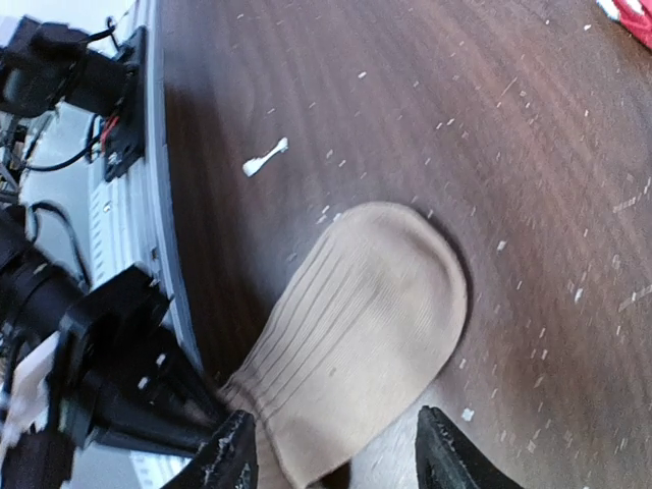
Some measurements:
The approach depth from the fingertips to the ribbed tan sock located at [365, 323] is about 6.6cm.
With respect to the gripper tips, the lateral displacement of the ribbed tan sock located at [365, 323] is 1.4cm to the right.
